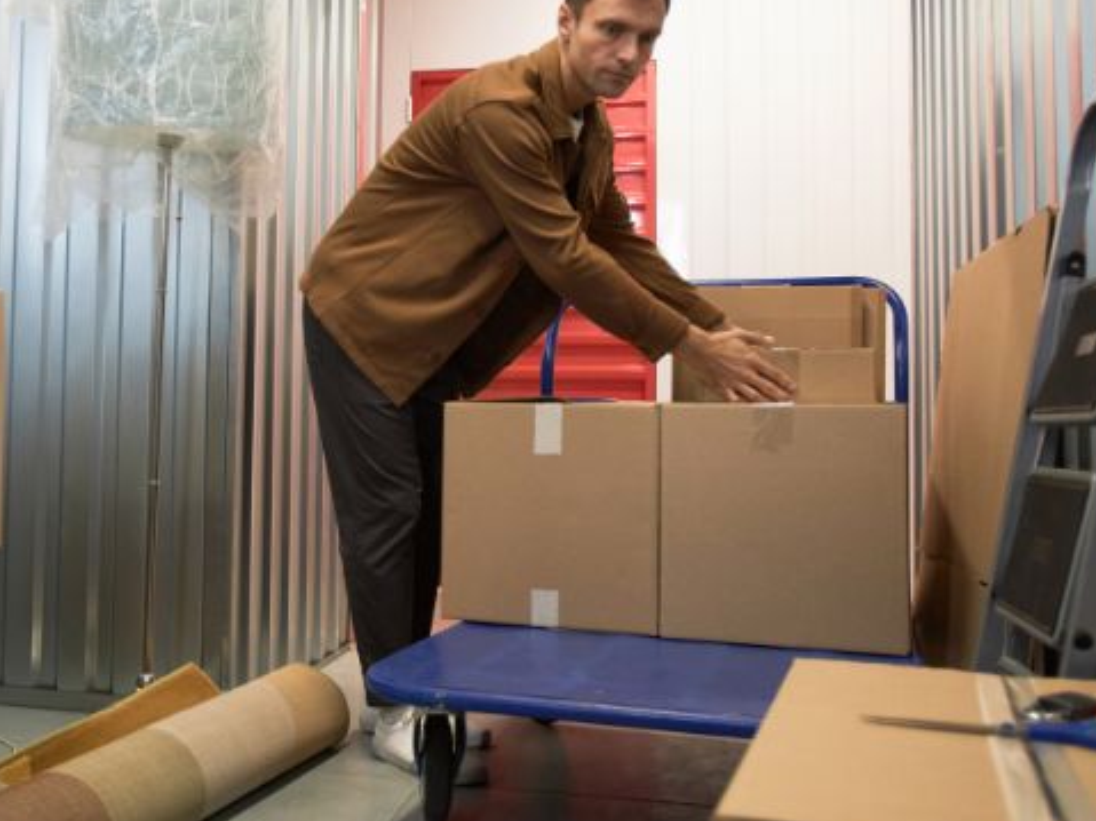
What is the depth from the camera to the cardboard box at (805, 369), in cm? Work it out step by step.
Opposite edges: (671, 376), (886, 375)
Real size across the line of sight ≈ 37.3 cm
Apparent size = √((886 − 671)² + (376 − 375)²) = 215 px
Focal length ≈ 1210 px
Depth = focal length × real size ÷ apparent size = 1210 × 37.3 ÷ 215 = 209.9 cm
